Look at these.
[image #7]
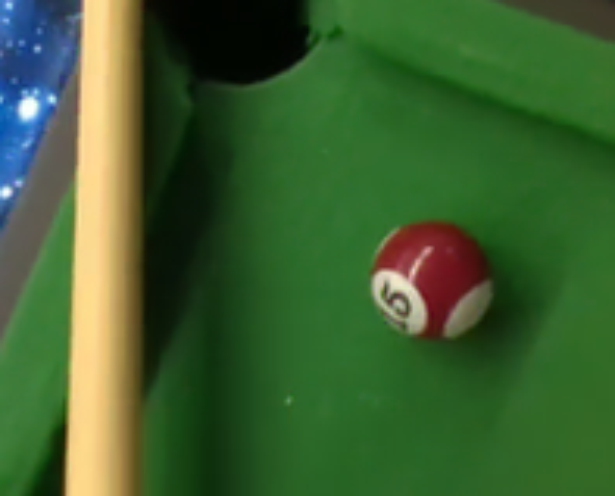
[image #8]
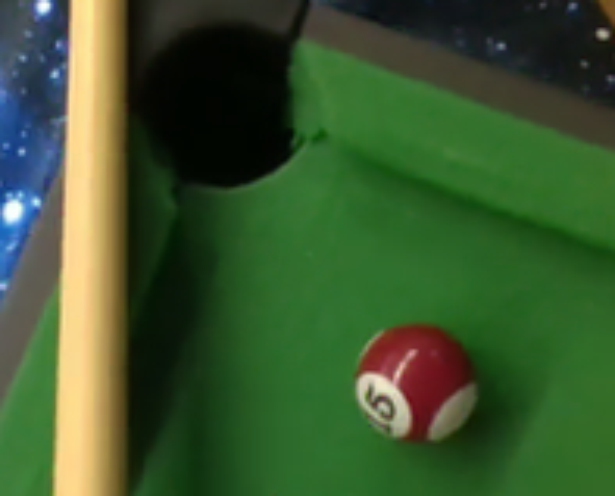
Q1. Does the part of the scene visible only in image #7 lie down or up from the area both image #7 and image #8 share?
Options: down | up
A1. down

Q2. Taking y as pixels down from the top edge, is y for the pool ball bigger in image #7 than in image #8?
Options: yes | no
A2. no

